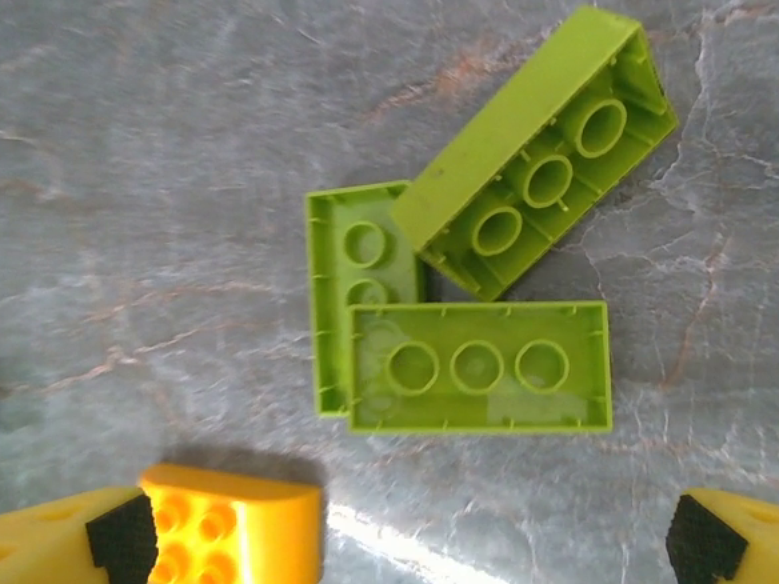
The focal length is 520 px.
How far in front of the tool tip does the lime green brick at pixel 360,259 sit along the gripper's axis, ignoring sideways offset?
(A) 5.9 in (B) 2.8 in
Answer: B
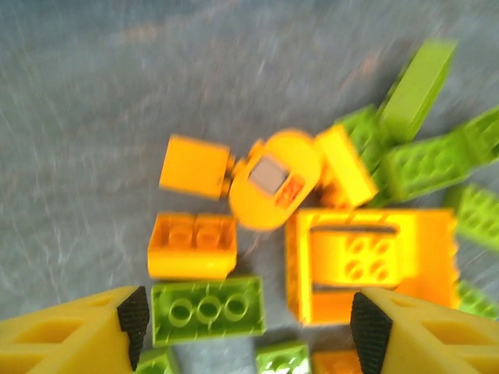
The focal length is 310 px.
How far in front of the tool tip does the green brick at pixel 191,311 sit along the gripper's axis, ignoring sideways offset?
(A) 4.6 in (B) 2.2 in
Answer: B
